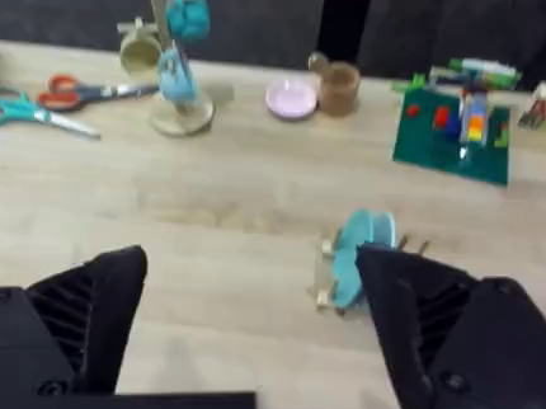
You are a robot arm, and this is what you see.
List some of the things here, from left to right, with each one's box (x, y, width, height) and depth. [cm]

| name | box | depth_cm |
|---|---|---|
| red and blue scissors | [37, 75, 122, 37] | 71.9 |
| light blue cup | [157, 46, 41, 58] | 59.6 |
| pink saucer | [265, 79, 52, 42] | 72.3 |
| brown cup | [309, 53, 52, 64] | 69.8 |
| light blue cup | [331, 210, 65, 99] | 50.6 |
| green building block baseplate | [392, 89, 118, 96] | 68.8 |

